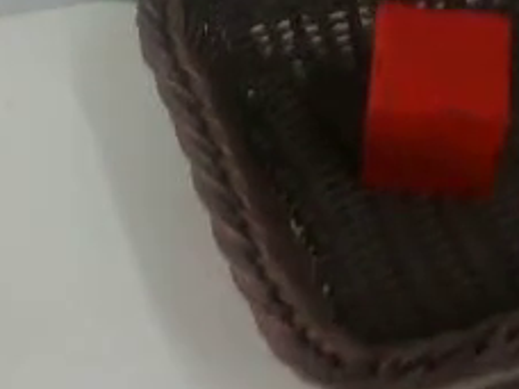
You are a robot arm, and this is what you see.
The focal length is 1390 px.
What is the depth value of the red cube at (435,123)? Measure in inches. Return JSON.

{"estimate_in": 19}

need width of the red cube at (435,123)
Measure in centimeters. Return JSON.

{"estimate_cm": 5}

